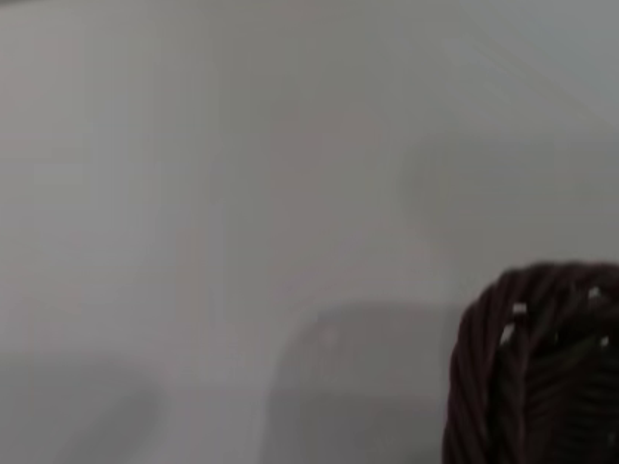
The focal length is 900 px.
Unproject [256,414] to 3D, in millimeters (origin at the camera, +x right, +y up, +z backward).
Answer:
(-15, -53, -265)

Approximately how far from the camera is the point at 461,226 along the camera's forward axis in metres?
0.306

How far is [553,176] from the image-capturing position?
0.321 meters

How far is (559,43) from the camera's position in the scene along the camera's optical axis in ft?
1.152

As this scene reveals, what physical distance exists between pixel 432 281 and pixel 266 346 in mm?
60

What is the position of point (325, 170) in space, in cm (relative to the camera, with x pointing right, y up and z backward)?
(0.6, 2.1, -30.8)

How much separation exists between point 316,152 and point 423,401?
0.304 ft

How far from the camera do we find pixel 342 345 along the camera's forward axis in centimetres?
28.0

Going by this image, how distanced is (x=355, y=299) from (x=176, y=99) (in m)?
0.094

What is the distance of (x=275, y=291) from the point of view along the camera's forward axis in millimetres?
284

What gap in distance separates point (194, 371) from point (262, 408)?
2.3 centimetres

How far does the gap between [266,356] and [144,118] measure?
0.093 m

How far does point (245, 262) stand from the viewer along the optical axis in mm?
287

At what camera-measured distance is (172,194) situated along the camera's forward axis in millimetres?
294

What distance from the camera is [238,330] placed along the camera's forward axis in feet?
0.906

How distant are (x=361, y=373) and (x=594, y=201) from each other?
0.361ft

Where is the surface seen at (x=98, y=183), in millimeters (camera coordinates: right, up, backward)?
(-67, 15, -292)

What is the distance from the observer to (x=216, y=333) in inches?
10.82
